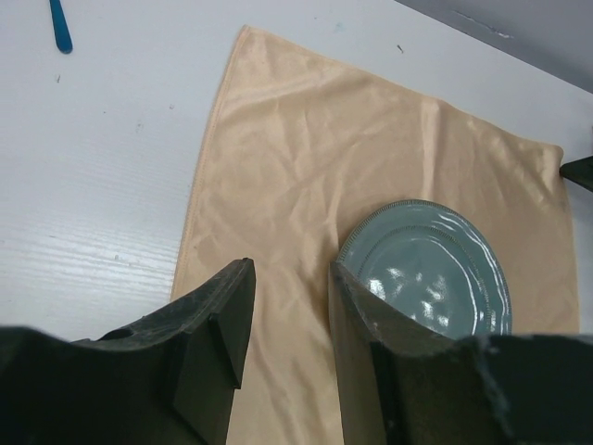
Need depth of point [376, 427] from the camera. Round it.
approx. 6 centimetres
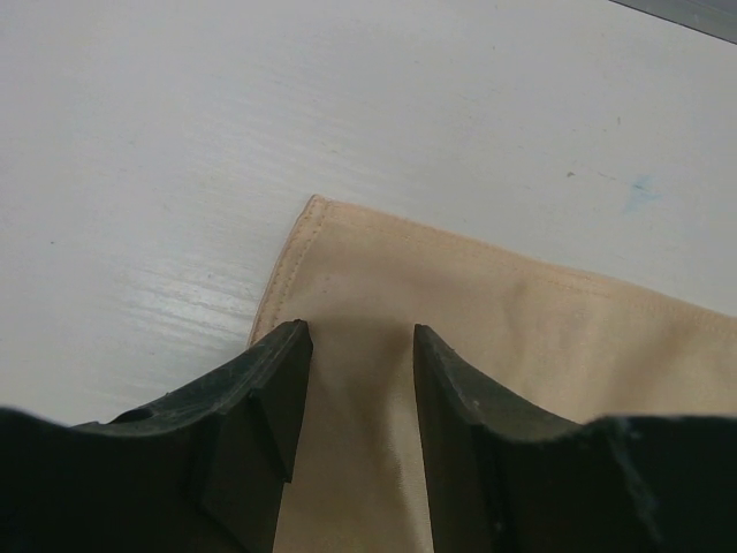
Need depth of point [183, 212] from the camera. Round it.
approx. 15 centimetres
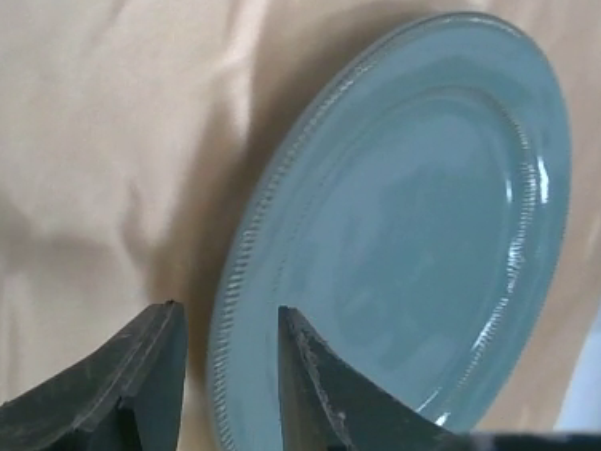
Need depth of point [0, 131] from the camera. Round it.
approx. 15 centimetres
